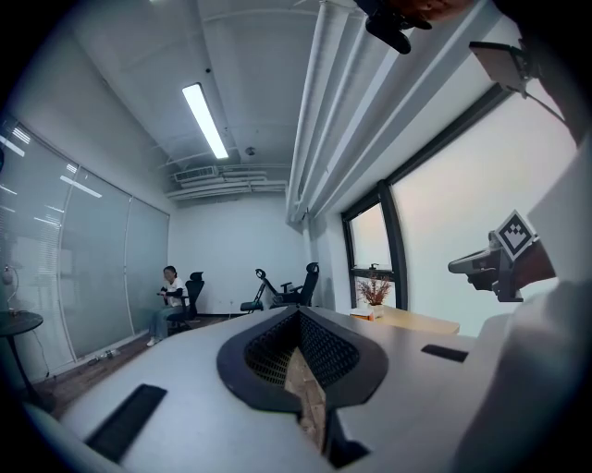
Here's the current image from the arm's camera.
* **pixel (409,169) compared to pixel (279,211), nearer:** pixel (409,169)
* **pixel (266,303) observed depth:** 262 cm
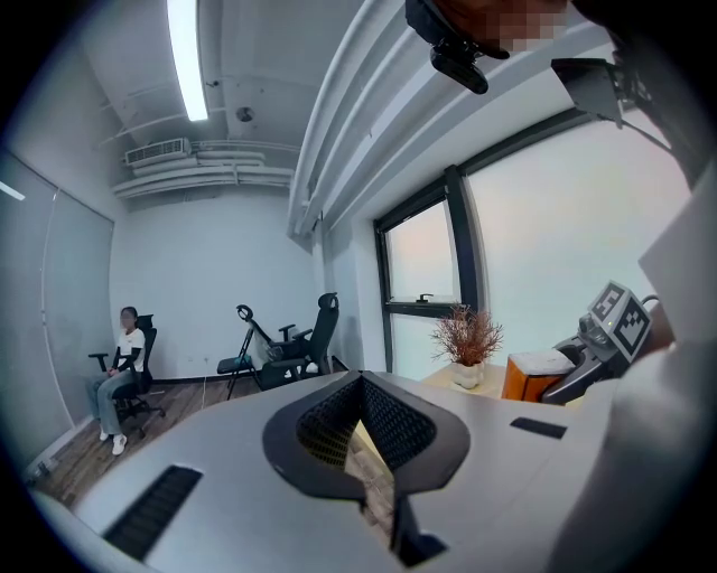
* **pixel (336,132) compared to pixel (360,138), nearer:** pixel (360,138)
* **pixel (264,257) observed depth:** 217 cm
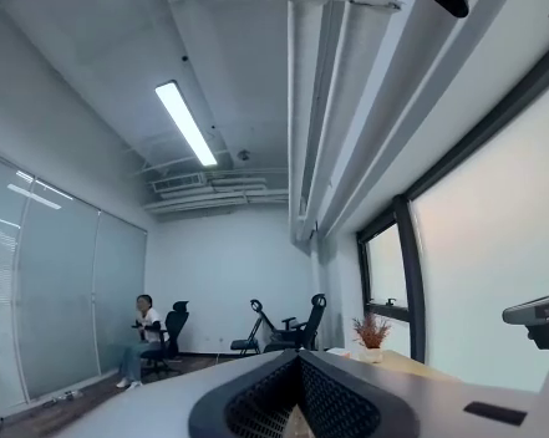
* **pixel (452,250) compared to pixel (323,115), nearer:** pixel (452,250)
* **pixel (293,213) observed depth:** 210 cm
